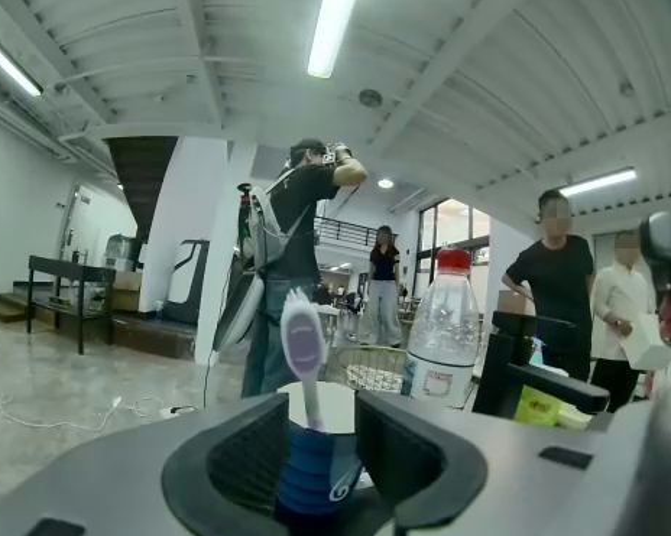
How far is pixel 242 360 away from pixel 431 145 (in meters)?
3.489

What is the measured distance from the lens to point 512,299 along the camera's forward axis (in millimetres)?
3725

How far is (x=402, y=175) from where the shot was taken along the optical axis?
2.800m

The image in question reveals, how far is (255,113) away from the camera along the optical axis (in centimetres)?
221.8

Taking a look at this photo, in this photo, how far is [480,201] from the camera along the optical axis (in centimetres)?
315.9

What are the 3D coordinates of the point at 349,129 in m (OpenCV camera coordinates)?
(0.178, -1.663, 2.410)

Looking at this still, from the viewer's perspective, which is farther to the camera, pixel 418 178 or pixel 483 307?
pixel 483 307

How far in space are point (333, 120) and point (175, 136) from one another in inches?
80.31

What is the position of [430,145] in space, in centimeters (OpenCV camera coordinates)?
(116.2, -152.0, 242.9)

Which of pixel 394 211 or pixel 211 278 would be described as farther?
pixel 394 211

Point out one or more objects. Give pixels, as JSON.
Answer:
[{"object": "cup", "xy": [321, 457]}]

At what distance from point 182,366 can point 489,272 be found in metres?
6.002

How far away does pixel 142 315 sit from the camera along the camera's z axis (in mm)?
1959

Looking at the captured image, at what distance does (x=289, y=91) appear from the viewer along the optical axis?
190.0cm

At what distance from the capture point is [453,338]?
0.175 metres

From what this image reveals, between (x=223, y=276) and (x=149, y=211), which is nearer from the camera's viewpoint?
(x=223, y=276)

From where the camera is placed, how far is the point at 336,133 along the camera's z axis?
8.236 ft

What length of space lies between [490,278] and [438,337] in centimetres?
562.1
